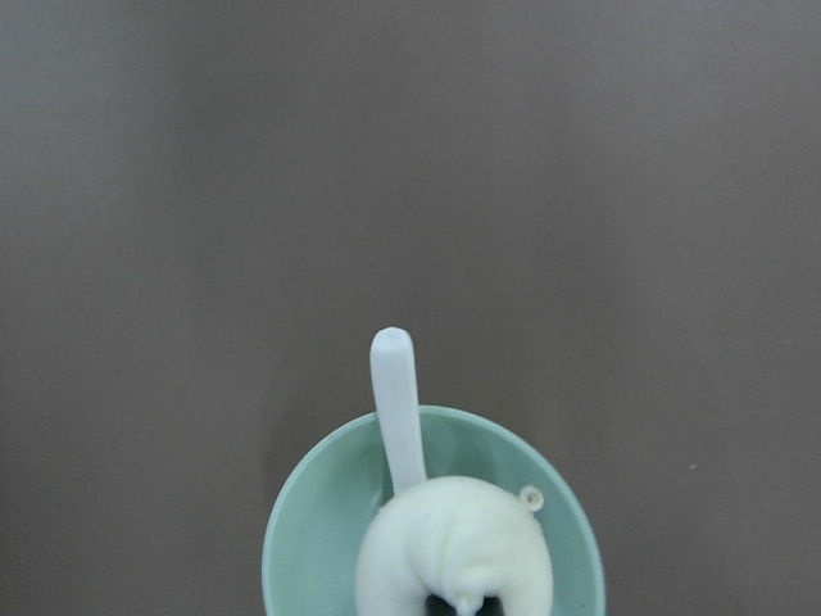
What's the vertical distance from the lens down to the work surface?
0.291 m
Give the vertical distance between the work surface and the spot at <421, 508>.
0.066 m
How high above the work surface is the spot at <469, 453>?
0.029 m
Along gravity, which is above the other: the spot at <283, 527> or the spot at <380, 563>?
The spot at <380, 563>
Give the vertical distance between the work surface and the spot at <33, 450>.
0.000 m
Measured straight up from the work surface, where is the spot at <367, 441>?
0.039 m
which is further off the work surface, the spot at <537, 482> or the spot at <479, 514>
The spot at <479, 514>
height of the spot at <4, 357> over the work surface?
0.000 m
